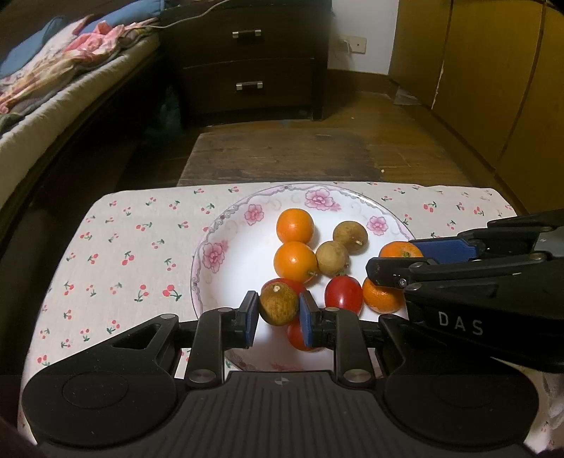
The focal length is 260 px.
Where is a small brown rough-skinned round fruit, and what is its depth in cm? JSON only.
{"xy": [279, 307], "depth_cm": 14.4}
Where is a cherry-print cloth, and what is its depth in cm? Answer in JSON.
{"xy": [122, 272], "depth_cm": 22.0}
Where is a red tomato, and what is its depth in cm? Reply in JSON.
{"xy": [343, 291], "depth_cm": 18.0}
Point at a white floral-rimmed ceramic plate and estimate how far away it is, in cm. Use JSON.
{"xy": [233, 258], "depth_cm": 22.0}
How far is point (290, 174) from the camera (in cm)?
33.2
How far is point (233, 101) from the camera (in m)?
0.85
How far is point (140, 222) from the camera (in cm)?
26.3
